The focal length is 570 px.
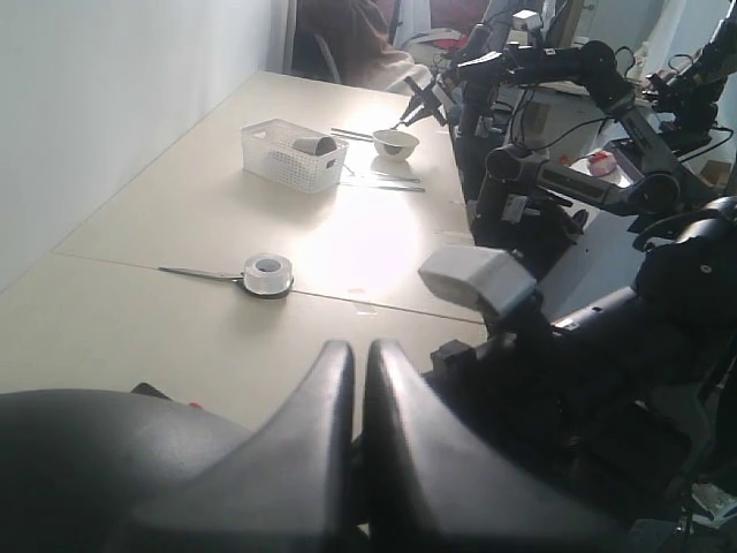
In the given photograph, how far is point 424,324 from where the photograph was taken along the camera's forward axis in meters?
0.771

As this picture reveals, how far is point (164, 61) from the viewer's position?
105.6 centimetres

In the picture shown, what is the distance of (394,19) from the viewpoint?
251.3cm

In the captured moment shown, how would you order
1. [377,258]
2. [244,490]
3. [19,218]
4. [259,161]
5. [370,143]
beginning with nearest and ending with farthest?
[244,490]
[19,218]
[377,258]
[259,161]
[370,143]

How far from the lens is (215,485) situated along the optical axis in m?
0.063

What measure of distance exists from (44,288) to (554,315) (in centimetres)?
87.7

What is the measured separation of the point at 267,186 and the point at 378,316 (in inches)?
17.39

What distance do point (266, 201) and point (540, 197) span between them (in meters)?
0.494

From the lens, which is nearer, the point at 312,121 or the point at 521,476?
the point at 521,476

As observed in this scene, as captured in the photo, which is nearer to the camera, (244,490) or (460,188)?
(244,490)

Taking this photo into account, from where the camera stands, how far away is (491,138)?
140.3cm

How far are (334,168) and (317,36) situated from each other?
3.490 ft

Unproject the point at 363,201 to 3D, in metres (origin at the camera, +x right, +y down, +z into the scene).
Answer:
(-0.006, -0.099, 1.096)

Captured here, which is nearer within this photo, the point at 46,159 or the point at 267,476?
the point at 267,476

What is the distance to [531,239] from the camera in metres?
1.061

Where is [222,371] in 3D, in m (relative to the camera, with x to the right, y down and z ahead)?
(-0.163, 0.136, 0.646)

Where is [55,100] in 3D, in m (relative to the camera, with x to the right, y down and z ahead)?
(-0.402, -0.196, 0.743)

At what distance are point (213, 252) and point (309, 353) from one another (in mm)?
266

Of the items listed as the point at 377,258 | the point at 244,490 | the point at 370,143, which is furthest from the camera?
the point at 370,143

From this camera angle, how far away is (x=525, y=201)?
0.997 m

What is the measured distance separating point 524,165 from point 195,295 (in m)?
0.567

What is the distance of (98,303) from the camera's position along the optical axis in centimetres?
72.2

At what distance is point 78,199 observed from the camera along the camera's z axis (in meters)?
0.851
